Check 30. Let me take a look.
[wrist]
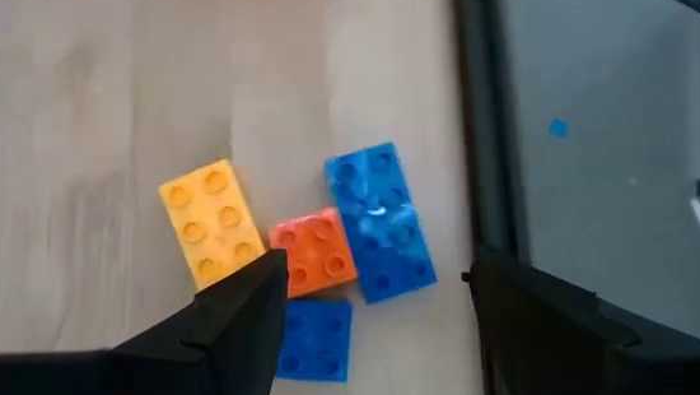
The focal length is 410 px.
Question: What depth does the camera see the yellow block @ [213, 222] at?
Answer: 16.7 centimetres.

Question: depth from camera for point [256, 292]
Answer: 7.7 centimetres.

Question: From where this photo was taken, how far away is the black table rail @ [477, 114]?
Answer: 19.1 centimetres.

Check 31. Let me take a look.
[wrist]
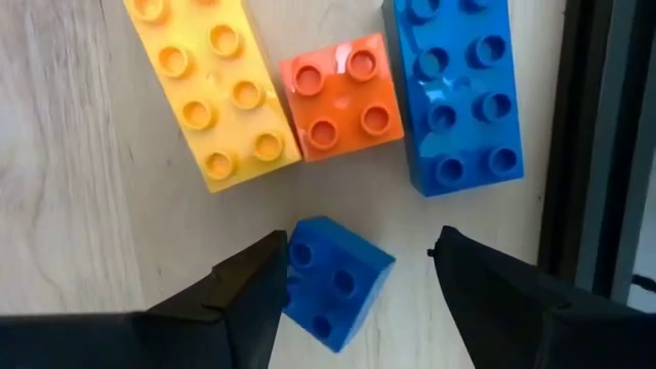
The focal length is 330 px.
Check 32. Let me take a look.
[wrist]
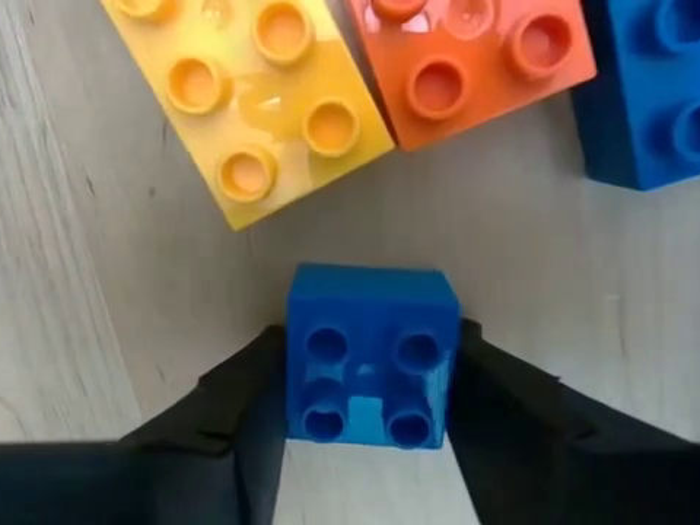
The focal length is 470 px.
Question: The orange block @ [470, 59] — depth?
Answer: 6.7 centimetres.

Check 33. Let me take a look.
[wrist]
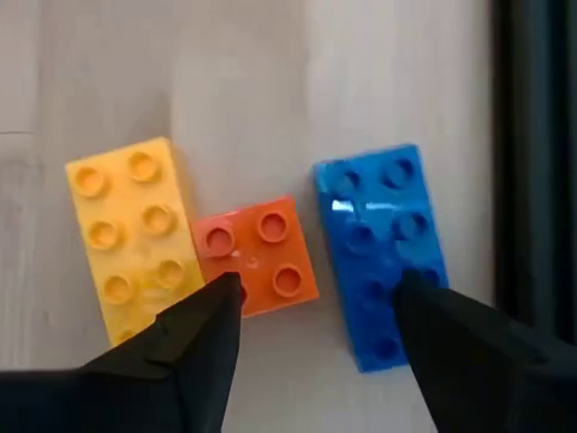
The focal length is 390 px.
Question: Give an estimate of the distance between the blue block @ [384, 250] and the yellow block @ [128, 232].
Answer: 7.0 centimetres.

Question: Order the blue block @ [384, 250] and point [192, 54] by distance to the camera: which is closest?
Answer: The blue block @ [384, 250].

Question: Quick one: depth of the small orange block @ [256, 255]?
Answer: 10.6 centimetres.

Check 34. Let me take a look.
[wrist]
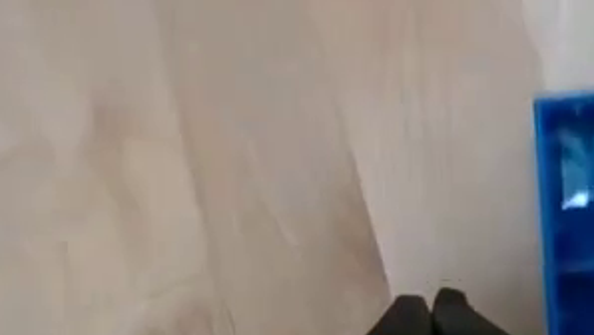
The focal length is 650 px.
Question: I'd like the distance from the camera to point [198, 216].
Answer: 17.6 centimetres.

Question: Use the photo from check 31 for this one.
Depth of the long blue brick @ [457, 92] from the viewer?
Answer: 9.4 centimetres.

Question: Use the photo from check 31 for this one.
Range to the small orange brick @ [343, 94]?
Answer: 9.5 centimetres.

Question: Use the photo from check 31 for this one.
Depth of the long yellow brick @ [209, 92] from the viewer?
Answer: 9.5 centimetres.

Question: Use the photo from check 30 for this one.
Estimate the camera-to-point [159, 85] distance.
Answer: 19.2 centimetres.

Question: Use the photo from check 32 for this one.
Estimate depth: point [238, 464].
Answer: 6.4 centimetres.

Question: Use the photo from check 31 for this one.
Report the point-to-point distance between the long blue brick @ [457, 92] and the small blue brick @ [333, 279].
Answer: 6.6 centimetres.

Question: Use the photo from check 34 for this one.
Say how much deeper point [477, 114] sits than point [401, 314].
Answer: 4.7 centimetres.

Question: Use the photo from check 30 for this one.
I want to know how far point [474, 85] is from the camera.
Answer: 19.3 centimetres.

